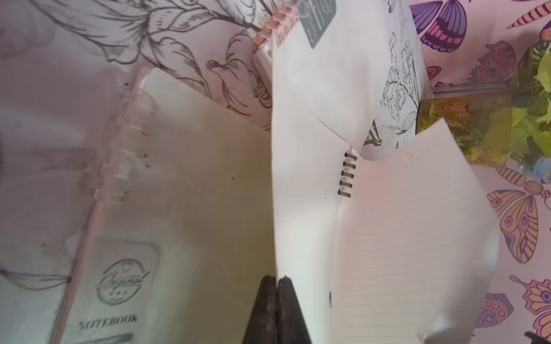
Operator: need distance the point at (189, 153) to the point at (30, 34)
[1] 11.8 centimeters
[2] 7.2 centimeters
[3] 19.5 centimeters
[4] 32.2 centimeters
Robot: [2]
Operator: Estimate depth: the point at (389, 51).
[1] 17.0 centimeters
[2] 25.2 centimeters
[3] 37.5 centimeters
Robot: [3]
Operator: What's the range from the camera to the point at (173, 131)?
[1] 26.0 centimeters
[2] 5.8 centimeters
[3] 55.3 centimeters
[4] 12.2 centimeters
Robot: [4]
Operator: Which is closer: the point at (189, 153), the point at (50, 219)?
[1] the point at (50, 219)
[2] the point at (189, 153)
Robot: [1]
